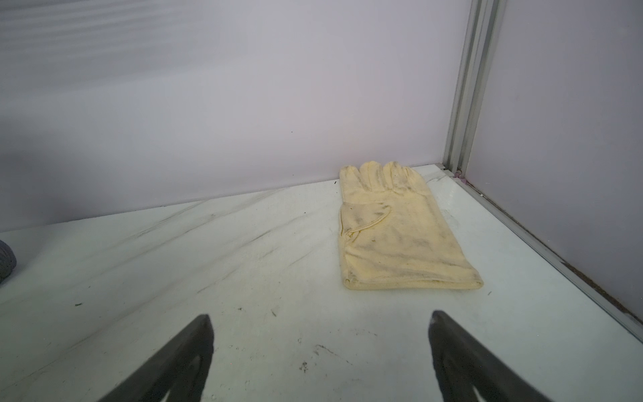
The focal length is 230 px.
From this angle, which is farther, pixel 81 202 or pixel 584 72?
pixel 81 202

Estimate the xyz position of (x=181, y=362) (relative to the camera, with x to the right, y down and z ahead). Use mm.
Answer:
(-46, 52, 76)

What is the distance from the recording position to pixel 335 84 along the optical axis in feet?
1.211

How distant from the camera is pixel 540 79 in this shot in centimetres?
28.0

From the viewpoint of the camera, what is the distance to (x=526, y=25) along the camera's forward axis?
286 mm

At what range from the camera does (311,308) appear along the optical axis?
0.721 ft

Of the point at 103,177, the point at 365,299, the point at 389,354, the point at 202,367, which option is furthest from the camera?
the point at 103,177

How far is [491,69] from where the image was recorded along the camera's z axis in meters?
0.348

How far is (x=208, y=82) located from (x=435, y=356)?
406 mm

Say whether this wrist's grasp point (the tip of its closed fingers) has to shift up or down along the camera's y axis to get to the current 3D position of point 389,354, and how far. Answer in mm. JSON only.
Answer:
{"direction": "down", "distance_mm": 68}

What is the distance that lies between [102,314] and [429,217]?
0.392 metres

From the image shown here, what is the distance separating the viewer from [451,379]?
0.267ft

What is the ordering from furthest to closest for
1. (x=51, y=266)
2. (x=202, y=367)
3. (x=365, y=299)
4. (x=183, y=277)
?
(x=51, y=266)
(x=183, y=277)
(x=365, y=299)
(x=202, y=367)

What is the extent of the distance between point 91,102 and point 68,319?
0.292 metres

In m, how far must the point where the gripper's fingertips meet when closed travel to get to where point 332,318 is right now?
0.128

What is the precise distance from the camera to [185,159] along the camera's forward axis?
405 millimetres

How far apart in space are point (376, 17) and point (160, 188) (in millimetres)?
458

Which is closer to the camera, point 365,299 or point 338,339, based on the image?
point 338,339

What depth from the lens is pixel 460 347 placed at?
0.247 feet

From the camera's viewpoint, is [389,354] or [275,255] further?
[275,255]

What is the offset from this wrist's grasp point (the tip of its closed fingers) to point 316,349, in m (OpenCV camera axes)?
(-0.001, 0.070, 0.095)

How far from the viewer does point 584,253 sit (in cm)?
26.1

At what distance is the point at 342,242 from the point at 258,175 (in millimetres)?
232

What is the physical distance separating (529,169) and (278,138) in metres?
0.381

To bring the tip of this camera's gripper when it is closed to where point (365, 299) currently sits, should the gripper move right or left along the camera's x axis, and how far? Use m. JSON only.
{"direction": "right", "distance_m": 0.047}

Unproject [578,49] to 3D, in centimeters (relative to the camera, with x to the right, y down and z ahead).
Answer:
(27.6, -14.5, 23.8)

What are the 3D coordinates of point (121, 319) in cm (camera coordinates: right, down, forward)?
(-20.4, 12.0, 23.4)
